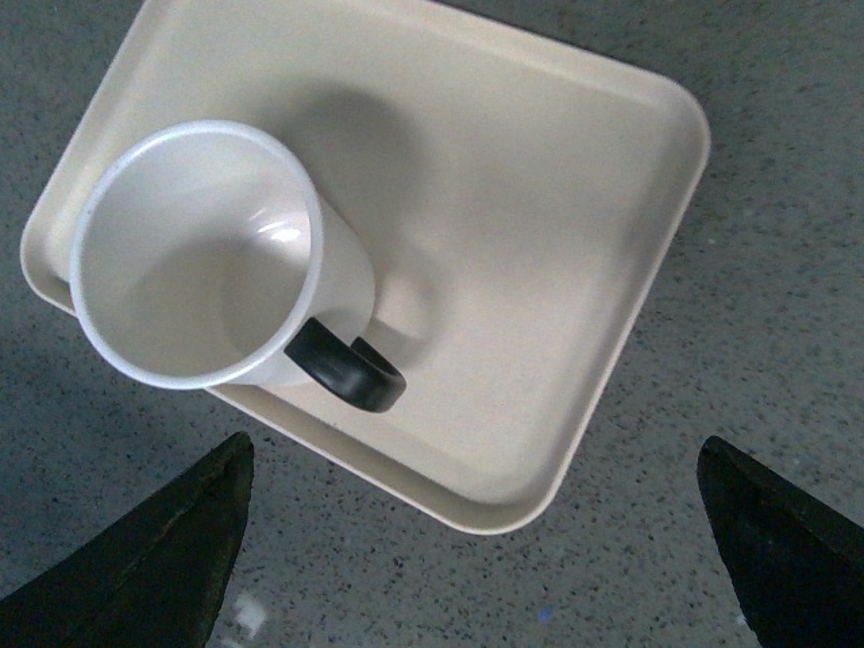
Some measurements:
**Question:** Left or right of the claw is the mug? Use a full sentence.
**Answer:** Relative to the end effector, the mug falls on the left.

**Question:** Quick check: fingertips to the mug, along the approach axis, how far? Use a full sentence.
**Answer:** Along the gripper's pointing direction, the mug lies ahead of the fingertips by 14.9 cm.

